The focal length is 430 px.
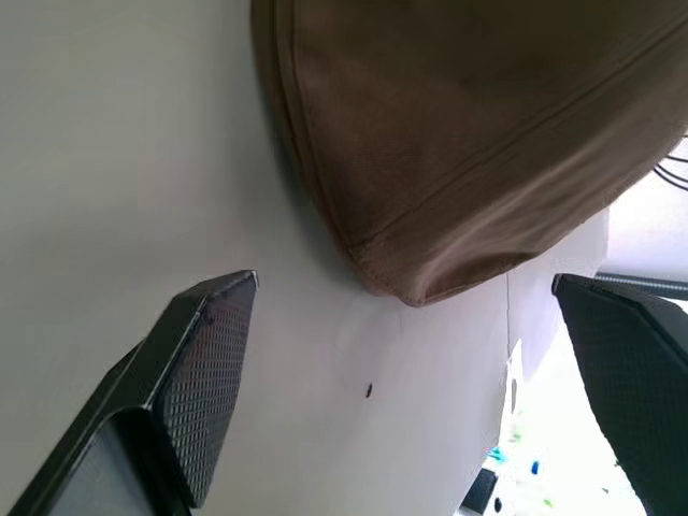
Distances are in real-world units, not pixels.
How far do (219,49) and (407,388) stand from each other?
228 mm

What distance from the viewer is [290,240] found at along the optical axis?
17.1 cm

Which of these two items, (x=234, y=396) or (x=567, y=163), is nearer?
(x=234, y=396)

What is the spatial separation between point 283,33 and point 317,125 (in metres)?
0.03

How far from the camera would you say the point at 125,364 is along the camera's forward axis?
0.06 meters

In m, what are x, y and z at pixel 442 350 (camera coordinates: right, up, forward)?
(0.080, -0.073, 0.328)

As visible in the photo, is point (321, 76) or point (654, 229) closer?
point (321, 76)

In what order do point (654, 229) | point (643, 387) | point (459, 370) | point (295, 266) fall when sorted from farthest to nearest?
point (654, 229)
point (459, 370)
point (295, 266)
point (643, 387)

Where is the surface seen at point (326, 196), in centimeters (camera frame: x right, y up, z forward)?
(-0.5, 2.4, 16.7)

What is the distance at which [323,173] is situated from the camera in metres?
0.16

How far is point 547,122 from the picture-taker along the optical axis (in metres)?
0.15

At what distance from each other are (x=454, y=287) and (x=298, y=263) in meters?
0.10

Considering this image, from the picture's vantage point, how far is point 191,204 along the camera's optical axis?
0.445 ft

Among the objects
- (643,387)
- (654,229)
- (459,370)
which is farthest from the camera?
(654,229)

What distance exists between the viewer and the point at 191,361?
66 millimetres

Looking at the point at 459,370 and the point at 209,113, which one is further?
the point at 459,370

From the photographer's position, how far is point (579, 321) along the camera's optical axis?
9.1 centimetres

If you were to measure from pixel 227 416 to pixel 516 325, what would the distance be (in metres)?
0.45

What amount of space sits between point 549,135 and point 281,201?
0.10 meters

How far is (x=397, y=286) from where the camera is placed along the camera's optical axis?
19.0 cm

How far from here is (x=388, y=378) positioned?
25.9 cm

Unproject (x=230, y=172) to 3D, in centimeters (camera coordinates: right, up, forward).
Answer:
(-3.7, 2.9, 14.6)

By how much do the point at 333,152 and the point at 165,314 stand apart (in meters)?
0.10
